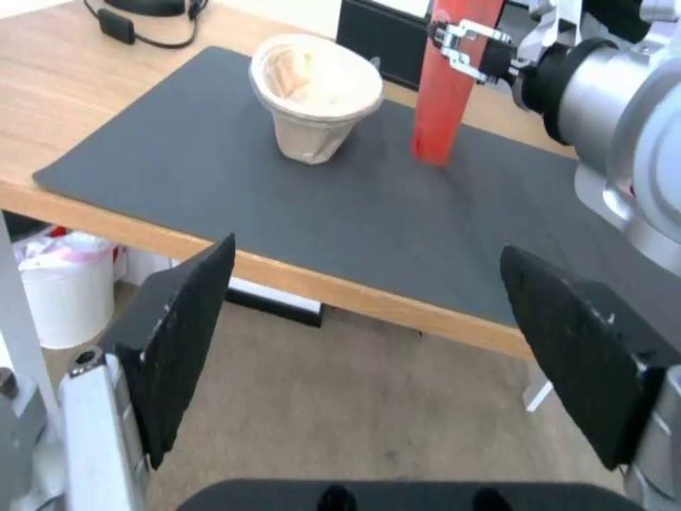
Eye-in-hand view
Input: Depth of the table at <84, 119> from the viewer?
A) 51.5 cm
B) 36.5 cm
C) 72.6 cm
D) 102.5 cm
Output: B
Input: distance the table at <84, 119> and the spot at pixel <447, 111>
A) 132.1 cm
B) 74.2 cm
C) 41.7 cm
D) 235.1 cm
Output: C
Input: What's the depth to the spot at pixel <60, 242>?
A) 44.3 cm
B) 86.8 cm
Output: B
